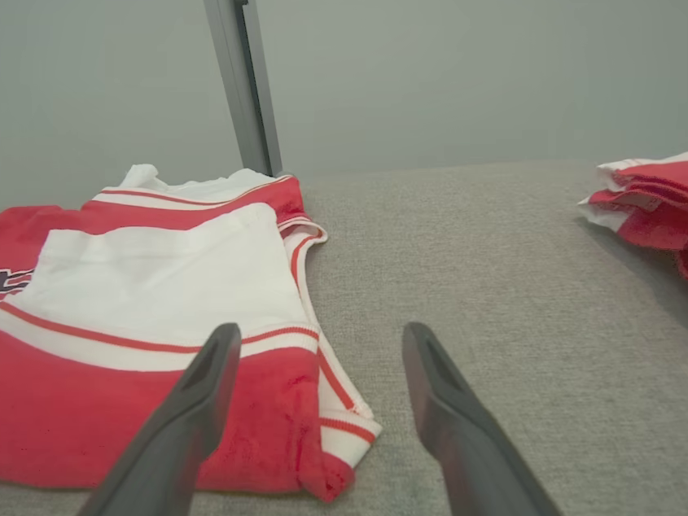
<question>Camera-to-jersey at (37, 396) range? A rough figure will do. Reply in plain English.</question>
<answer>0.13 m.</answer>
<question>Please identify which of point (313, 50) and point (318, 427) is nearest the camera. Reply in plain English.</question>
<answer>Pretty sure it's point (318, 427).</answer>
<question>How far away from the viewer does point (226, 127) sit? A rough figure will do. Reply in plain English.</question>
<answer>Roughly 0.63 m.</answer>
